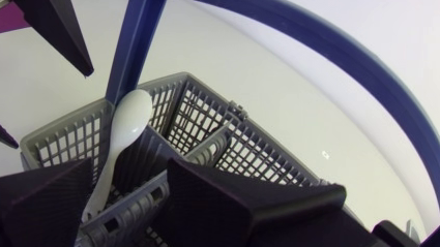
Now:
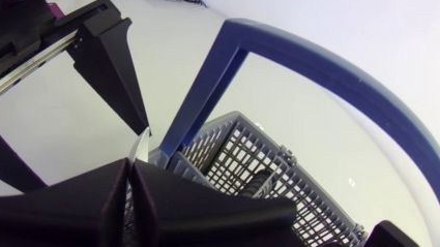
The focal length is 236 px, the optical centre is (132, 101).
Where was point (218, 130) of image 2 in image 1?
[168, 89]
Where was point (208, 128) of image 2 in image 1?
[155, 85]
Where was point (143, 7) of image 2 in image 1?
out of view
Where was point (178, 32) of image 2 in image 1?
hidden
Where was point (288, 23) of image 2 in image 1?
hidden
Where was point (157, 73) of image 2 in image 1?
hidden
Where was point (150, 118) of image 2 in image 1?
hidden
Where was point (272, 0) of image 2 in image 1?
out of view
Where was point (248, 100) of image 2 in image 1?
[214, 77]
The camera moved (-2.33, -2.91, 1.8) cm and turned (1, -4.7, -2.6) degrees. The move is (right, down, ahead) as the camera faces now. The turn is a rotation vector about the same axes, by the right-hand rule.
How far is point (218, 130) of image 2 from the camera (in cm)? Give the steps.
In image 1: (168, 89)
Lens distortion: too large to triangulate
Depth by eye ≈ 17.7 cm
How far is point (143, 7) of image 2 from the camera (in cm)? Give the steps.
In image 1: out of view, so can't triangulate
Depth by eye ≈ 71.1 cm
